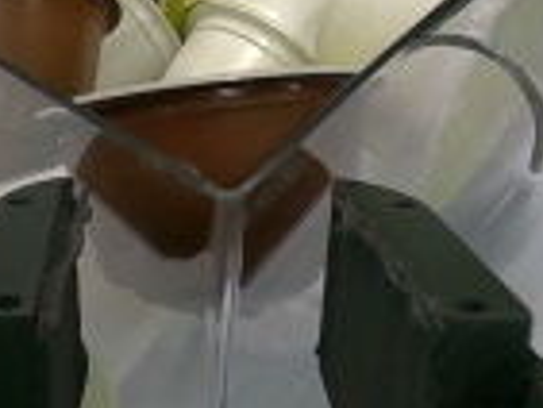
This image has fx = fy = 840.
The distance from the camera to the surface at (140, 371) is 12.0 centimeters.
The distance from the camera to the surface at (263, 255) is 9.4 centimeters.
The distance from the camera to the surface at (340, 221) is 9.7 centimeters.
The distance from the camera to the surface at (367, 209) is 9.5 centimeters.
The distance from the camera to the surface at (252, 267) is 9.2 centimeters.
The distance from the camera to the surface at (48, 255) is 8.2 centimeters.
